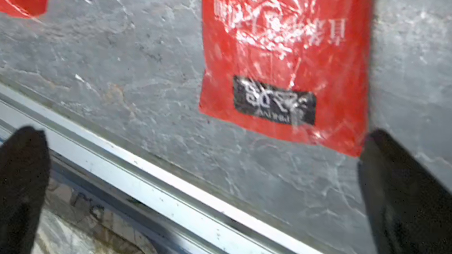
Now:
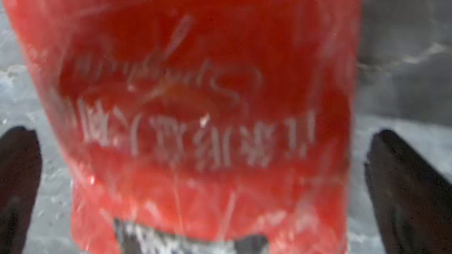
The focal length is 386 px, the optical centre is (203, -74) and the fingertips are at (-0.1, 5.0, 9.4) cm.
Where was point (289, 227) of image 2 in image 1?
[328, 95]
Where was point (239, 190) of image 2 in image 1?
[303, 57]
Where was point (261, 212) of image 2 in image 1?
[313, 77]
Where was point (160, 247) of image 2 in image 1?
[257, 95]
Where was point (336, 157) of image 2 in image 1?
[357, 55]
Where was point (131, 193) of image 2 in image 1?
[247, 58]
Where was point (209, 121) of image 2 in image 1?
[292, 15]
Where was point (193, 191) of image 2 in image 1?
[279, 55]
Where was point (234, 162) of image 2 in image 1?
[302, 39]
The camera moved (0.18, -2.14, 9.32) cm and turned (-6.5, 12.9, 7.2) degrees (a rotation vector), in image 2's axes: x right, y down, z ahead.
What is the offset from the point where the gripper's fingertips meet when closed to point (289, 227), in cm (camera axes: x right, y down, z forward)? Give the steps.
Same point in image 1: (328, 95)
Lens distortion: small
With the camera's turn undone = (328, 95) rotated by (6.5, -12.9, -7.2) degrees = (250, 28)
Shift in y = 28 - 227 = -199 px
Pixels from centre = 28 - (-74) = 102 px
Depth = (focal length × move down - pixels from centre × move ahead) / shift = (386 × (-2.14) - 102 × 9.32) / (-199) = (-826.04 - 950.64) / (-199) = -1776.68 / (-199) = 8.9 cm
Right of the camera ≈ 2.0 cm
Down from the camera ≈ 6.6 cm
Offset = (right, down, depth) - fingertips = (2.0, 6.6, 8.9) - (-0.1, 5.0, 9.4) = (2.1, 1.6, -0.5) cm
If I closed now, would that point be between the fingertips? maybe
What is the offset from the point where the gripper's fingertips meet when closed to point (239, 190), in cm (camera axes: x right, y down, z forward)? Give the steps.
Same point in image 1: (303, 57)
Lens distortion: small
With the camera's turn undone = (303, 57) rotated by (6.5, -12.9, -7.2) degrees = (224, -1)
Shift in y = -1 - 190 = -191 px
Pixels from centre = -1 - (-74) = 73 px
Depth = (focal length × move down - pixels from centre × move ahead) / shift = (386 × (-2.14) - 73 × 9.32) / (-191) = (-826.04 - 680.36) / (-191) = -1506.4 / (-191) = 7.9 cm
Right of the camera ≈ 0.8 cm
Down from the camera ≈ 5.1 cm
Offset = (right, down, depth) - fingertips = (0.8, 5.1, 7.9) - (-0.1, 5.0, 9.4) = (0.9, 0.1, -1.5) cm
If I closed now, would that point be between the fingertips? yes
